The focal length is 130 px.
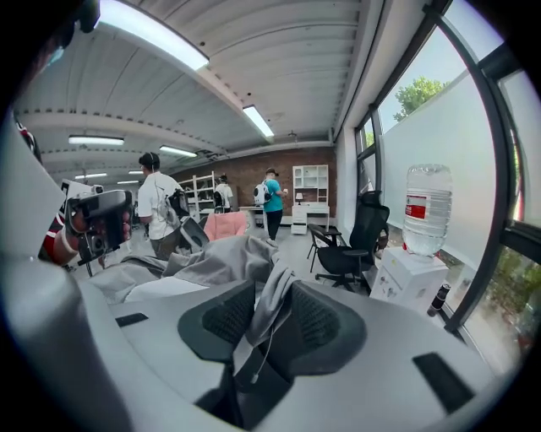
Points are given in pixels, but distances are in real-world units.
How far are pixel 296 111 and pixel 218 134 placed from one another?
2.323 m

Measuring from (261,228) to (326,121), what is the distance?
3965mm

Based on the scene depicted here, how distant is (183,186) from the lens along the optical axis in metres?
5.097

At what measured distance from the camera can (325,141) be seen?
11.164 ft

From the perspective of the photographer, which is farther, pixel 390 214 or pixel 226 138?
pixel 226 138

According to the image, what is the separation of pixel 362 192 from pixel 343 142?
4.338 ft

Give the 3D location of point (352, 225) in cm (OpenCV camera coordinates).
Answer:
(198.3, 19.0, 288.9)

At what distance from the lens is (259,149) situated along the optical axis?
4.008 meters

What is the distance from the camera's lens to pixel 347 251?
1.088 metres

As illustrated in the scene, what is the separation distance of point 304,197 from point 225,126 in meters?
3.139

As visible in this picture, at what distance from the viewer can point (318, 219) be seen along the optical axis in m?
4.120

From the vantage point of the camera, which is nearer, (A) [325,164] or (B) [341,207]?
(B) [341,207]

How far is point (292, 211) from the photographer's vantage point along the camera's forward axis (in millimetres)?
3825

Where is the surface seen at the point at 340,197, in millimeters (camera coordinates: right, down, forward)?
(1935, -611, 3432)

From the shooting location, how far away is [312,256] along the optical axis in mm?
2421

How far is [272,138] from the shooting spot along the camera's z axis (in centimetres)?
378.9

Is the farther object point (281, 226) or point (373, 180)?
point (281, 226)
